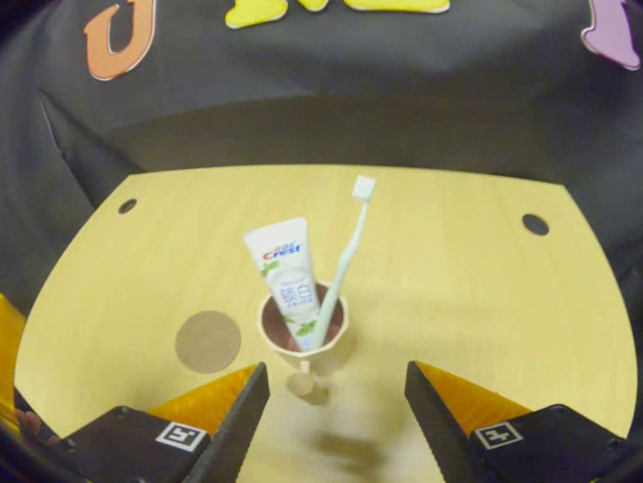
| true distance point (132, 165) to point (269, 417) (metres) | 0.744 |
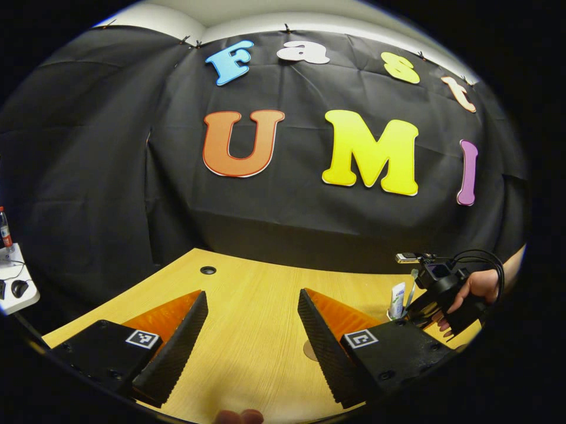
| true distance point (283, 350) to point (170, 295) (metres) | 0.329 |
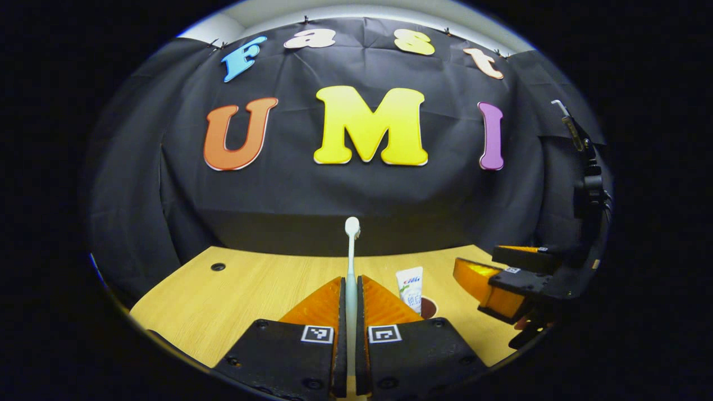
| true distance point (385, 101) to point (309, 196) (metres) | 0.411 |
